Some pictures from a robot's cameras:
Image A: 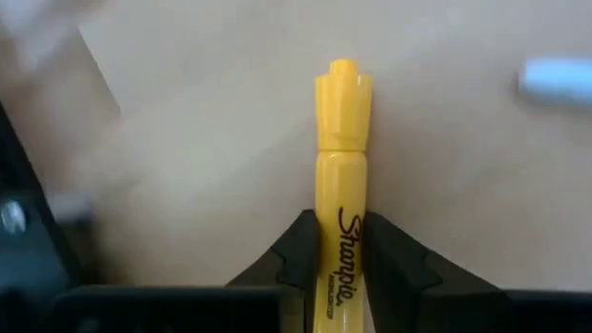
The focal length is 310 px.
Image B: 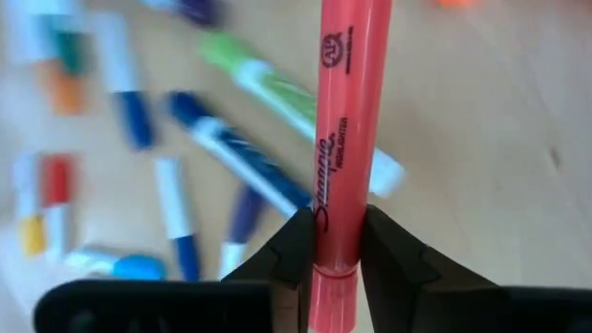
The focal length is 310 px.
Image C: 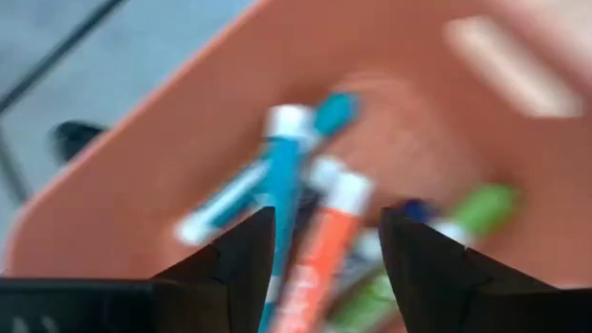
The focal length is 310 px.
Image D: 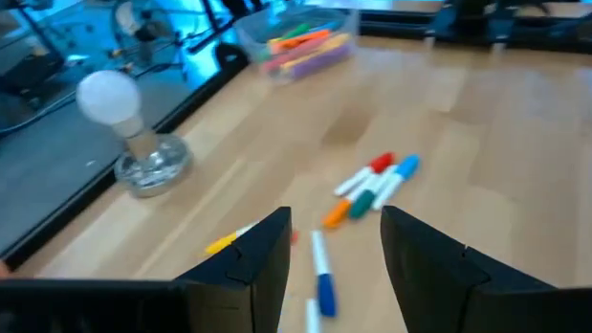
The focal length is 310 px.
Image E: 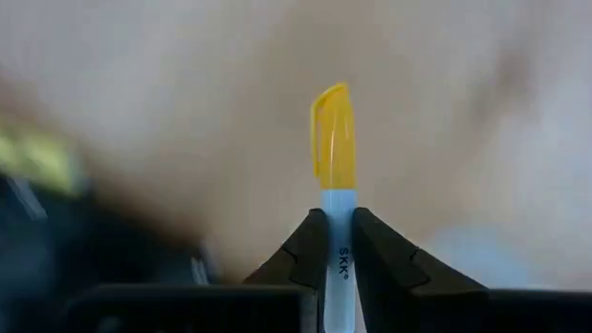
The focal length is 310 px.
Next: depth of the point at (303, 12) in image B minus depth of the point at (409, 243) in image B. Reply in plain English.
Subtracting the depth of the point at (409, 243) in image B from that of the point at (303, 12) in image B gives 8.3 cm.
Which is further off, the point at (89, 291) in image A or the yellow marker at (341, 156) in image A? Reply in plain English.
Between the point at (89, 291) in image A and the yellow marker at (341, 156) in image A, the object deeper in the scene is the yellow marker at (341, 156) in image A.
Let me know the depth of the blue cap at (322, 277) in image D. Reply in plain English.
The range from the camera to the blue cap at (322, 277) in image D is 28.0 cm.
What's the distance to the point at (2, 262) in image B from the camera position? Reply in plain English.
Looking through the camera, the point at (2, 262) in image B is about 28.0 cm away.
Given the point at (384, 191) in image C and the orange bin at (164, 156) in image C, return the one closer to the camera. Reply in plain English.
Of the point at (384, 191) in image C and the orange bin at (164, 156) in image C, the one in front from the camera's view is the orange bin at (164, 156) in image C.
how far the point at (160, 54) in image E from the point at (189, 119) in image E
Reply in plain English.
Going straight from the point at (160, 54) in image E to the point at (189, 119) in image E covers 3.6 cm.
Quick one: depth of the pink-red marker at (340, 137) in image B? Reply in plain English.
Measured from the camera, the pink-red marker at (340, 137) in image B is 8.5 cm away.
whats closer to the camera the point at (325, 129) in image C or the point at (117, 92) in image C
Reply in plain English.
Between the point at (325, 129) in image C and the point at (117, 92) in image C, the lens is nearest to the point at (325, 129) in image C.
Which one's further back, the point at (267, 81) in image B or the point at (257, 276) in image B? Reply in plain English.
Comparing how far the point at (267, 81) in image B and the point at (257, 276) in image B are from the camera, the farther is the point at (267, 81) in image B.
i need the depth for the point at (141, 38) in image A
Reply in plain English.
The photo places the point at (141, 38) in image A at a depth of 12.6 cm.
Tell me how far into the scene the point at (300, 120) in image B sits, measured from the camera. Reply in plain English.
The range from the camera to the point at (300, 120) in image B is 15.0 cm.
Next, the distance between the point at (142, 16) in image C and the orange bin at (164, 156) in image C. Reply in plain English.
The straight-line distance between the point at (142, 16) in image C and the orange bin at (164, 156) in image C is 136.0 cm.
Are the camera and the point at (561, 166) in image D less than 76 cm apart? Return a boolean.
True
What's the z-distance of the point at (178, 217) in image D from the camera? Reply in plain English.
The estimated depth of the point at (178, 217) in image D from the camera is 37.5 cm.
